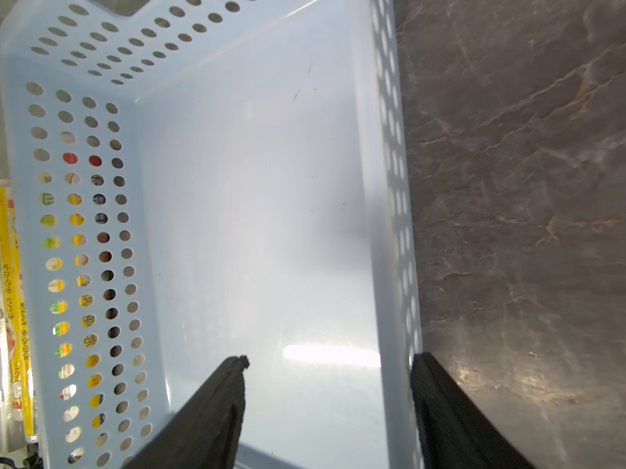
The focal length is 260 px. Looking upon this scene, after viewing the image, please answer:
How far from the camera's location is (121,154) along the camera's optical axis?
236mm

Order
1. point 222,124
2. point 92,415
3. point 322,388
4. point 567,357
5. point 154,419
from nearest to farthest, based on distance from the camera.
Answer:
point 567,357
point 322,388
point 222,124
point 92,415
point 154,419

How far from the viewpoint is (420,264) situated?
0.14 meters

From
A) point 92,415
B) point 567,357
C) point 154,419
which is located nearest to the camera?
point 567,357

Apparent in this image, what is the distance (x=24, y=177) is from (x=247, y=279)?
16.6 centimetres

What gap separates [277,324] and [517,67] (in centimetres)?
18.4

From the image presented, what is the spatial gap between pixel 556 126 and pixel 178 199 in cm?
24.5

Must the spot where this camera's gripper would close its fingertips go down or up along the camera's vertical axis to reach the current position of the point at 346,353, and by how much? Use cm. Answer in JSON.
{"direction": "down", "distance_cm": 1.9}

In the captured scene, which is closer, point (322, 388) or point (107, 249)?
point (322, 388)

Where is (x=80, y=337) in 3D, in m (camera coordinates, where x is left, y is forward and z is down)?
(0.177, 0.211, 0.073)

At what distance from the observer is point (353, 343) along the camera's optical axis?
15.6 cm

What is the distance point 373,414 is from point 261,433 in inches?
3.75

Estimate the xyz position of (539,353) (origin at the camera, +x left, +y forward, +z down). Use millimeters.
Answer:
(-101, 113, 49)

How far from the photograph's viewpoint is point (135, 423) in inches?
9.38

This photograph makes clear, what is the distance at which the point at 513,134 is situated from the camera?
0.11m

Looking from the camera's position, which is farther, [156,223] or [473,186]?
[156,223]

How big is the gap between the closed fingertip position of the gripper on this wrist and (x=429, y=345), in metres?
0.07

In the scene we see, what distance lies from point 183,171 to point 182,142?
0.071 ft

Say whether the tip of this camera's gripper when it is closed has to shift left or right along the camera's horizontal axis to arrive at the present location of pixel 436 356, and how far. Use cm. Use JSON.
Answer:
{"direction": "right", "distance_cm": 5.9}

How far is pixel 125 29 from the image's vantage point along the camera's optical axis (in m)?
0.17

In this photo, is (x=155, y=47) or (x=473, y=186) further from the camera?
(x=155, y=47)

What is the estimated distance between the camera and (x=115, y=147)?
0.23 metres

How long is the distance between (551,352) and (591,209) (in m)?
0.06

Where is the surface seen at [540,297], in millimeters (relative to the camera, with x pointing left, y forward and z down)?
(-100, 111, 26)

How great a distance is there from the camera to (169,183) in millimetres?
229

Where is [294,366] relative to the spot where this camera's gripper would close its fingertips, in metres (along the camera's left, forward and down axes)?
(0.017, 0.083, 0.034)

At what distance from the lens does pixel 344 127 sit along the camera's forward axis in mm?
146
